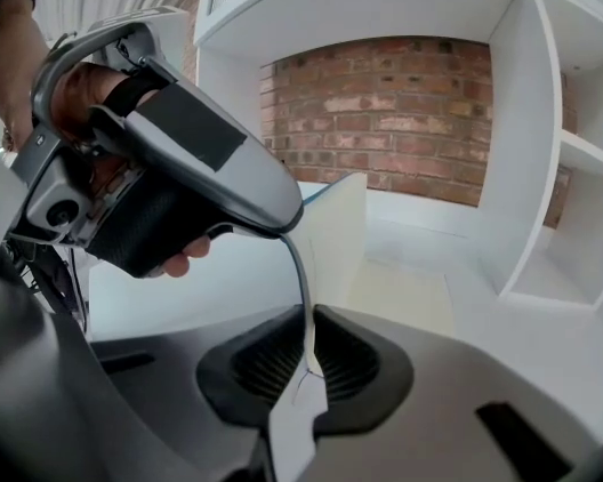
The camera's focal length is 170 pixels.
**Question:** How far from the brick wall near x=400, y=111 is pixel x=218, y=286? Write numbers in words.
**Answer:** Five hundred ninety-eight millimetres.

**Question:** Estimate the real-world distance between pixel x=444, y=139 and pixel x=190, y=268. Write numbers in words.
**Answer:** Six hundred seventy-two millimetres.

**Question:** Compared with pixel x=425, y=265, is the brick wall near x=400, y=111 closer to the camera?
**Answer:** No.

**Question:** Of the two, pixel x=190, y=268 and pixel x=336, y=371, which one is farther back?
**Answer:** Pixel x=190, y=268.

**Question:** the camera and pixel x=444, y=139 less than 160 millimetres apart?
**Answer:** No.

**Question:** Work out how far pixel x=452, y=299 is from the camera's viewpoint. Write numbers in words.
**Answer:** One hundred ninety-six millimetres.

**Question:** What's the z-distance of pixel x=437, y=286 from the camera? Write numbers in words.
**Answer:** Two hundred seventeen millimetres.

